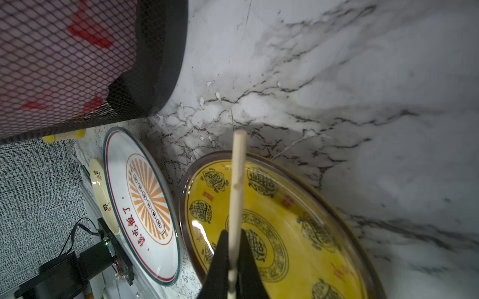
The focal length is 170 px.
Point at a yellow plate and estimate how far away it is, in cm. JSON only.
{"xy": [97, 175], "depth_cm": 37.7}
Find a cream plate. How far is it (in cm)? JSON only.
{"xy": [140, 194], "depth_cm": 24.7}
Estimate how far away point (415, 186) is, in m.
0.070
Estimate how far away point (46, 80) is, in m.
0.097
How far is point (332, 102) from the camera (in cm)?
8.2
